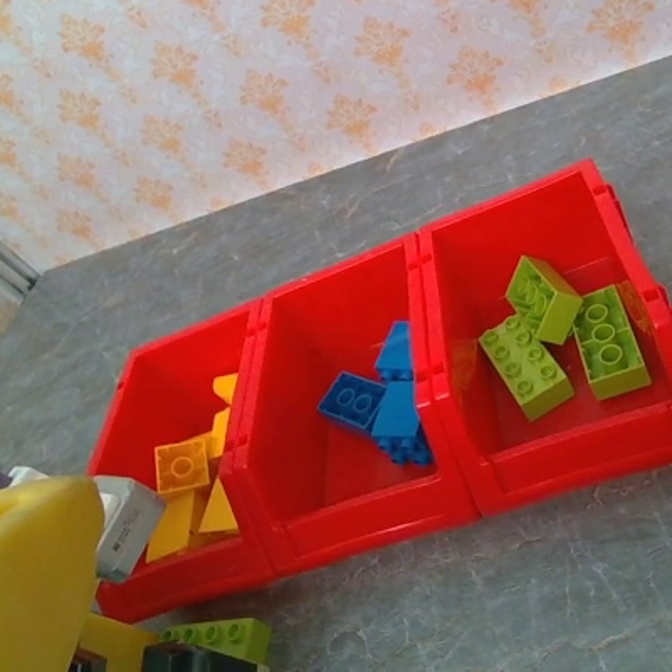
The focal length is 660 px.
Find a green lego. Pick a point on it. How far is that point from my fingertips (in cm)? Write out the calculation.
Where the fingertips would meet: pixel (436, 510), depth ≈ 9.3 cm
Green lego: pixel (525, 365), depth ≈ 38.9 cm
Ahead = object depth − fingertip depth = 38.9 − 9.3 = 29.6 cm
Right of the fingertips ≈ 5.4 cm
Down from the fingertips ≈ 2.5 cm
Total distance = √(ahead² + right² + down²) = √(29.6² + 5.4² + 2.5²) = 30.2 cm
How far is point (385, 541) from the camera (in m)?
0.34
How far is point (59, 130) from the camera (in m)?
0.75
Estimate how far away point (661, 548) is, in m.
0.31
